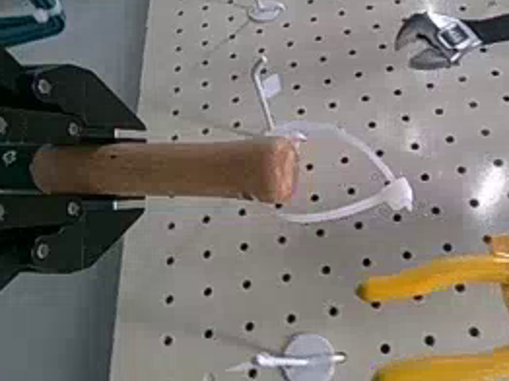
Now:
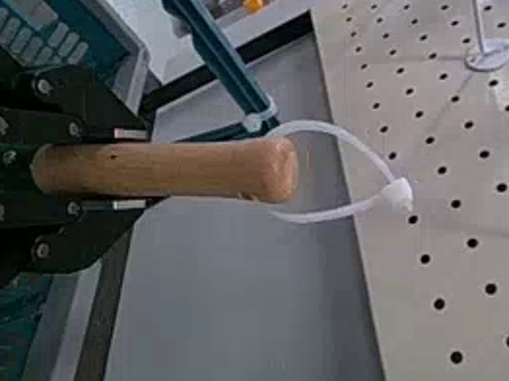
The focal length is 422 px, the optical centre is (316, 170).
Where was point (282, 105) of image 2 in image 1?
[116, 16]
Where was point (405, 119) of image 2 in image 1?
[195, 45]
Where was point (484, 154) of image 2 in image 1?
[235, 78]
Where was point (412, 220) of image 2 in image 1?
[176, 114]
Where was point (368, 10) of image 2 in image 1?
out of view
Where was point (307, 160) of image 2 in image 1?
[125, 64]
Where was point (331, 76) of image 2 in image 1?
[154, 0]
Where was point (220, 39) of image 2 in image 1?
out of view
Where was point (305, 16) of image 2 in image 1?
out of view
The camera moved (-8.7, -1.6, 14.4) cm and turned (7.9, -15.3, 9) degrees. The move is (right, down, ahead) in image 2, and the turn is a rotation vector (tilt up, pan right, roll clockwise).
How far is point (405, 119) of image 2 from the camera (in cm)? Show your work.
Same point in image 1: (195, 45)
Lens distortion: small
Corrected for the turn = (195, 45) rotated by (-7.9, 15.3, -9) degrees = (300, 121)
Shift in x = 300 - 405 = -105 px
Pixels from centre = 300 - 316 = -16 px
Depth = (focal length * move right - pixels from centre * move ahead) / shift = (422 * (-8.7) - (-16) * 14.4) / (-105) = (-3671.4 - (-230.4)) / (-105) = -3441 / (-105) = 32.8 cm
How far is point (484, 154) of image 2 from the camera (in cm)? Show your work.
Same point in image 1: (235, 78)
Lens distortion: small
Corrected for the turn = (235, 78) rotated by (-7.9, 15.3, -9) degrees = (341, 143)
Shift in x = 341 - 484 = -143 px
Pixels from centre = 341 - 316 = 25 px
Depth = (focal length * move right - pixels from centre * move ahead) / shift = (422 * (-8.7) - 25 * 14.4) / (-143) = (-3671.4 - 360) / (-143) = -4031.4 / (-143) = 28.2 cm
